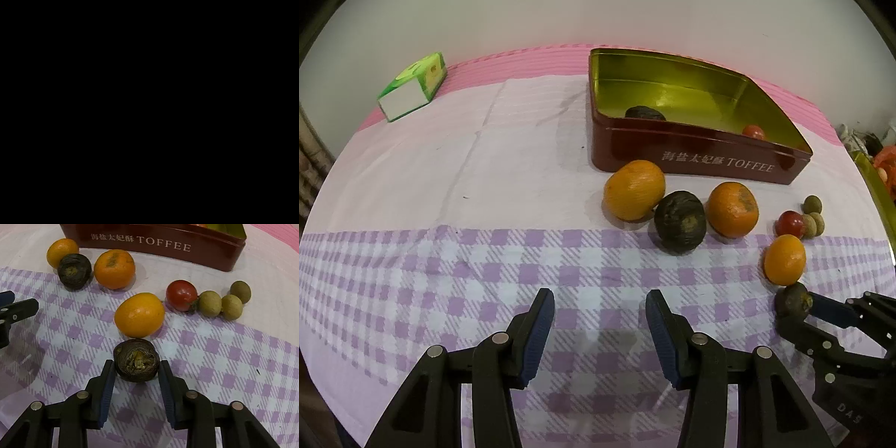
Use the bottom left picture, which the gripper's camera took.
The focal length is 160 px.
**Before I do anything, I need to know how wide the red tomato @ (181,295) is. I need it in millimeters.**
In reality, the red tomato @ (181,295) is 27 millimetres wide.

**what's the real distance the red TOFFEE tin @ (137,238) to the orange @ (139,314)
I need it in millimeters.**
The direct distance between the red TOFFEE tin @ (137,238) and the orange @ (139,314) works out to 100 millimetres.

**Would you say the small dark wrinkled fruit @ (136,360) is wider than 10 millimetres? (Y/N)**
Y.

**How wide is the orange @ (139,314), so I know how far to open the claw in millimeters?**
A gripper closing on the orange @ (139,314) needs an opening of about 39 millimetres.

